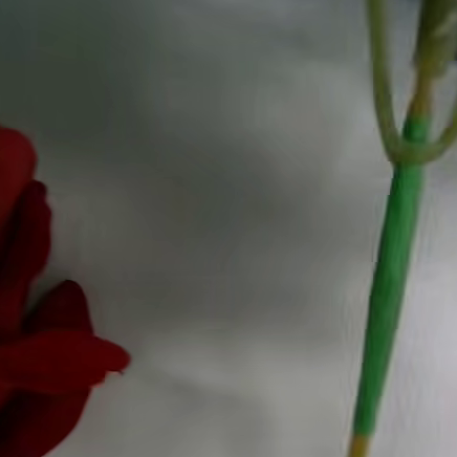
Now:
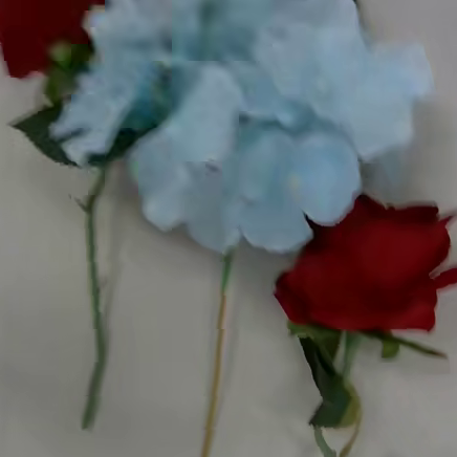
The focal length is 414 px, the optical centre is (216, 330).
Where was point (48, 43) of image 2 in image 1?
out of view
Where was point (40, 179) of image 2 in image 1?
out of view
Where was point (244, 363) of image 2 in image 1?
out of view
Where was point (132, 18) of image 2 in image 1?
out of view
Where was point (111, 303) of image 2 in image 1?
out of view
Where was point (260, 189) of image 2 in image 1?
out of view
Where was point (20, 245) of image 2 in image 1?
out of view
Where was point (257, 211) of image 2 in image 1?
out of view
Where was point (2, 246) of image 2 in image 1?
out of view
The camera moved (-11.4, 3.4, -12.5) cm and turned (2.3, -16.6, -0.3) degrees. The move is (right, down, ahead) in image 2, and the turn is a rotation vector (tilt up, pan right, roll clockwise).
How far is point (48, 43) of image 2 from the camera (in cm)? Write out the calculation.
Same point in image 1: out of view, so can't triangulate
Depth by eye ≈ 20.9 cm
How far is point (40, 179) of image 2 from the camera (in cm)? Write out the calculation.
Same point in image 1: out of view, so can't triangulate
Depth by eye ≈ 29.1 cm
